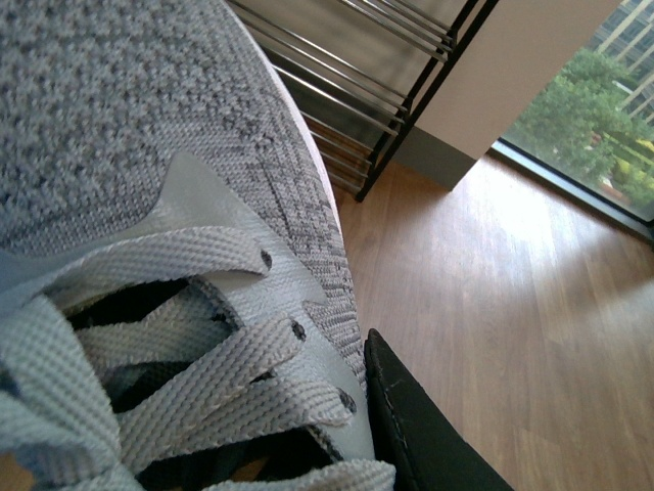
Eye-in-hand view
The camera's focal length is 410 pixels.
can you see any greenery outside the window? yes, there are green trees or bushes outside.
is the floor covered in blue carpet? no, it's brown wood-look flooring
How far does the laced grey shoe @ <123, 114> lie from the point of view of this shot (m)? Roughly is fine. Just the number. 0.08
Guess how far the point at <89, 359> is from the lens. Give it in m. Roughly is fine. Just the number. 0.06
Order the point at <9, 114> and the point at <549, 254> by distance to the camera: which is closest? point at <9, 114>
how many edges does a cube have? twelve edges
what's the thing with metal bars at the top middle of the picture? it's a rack with shiny metal bars and a black frame.
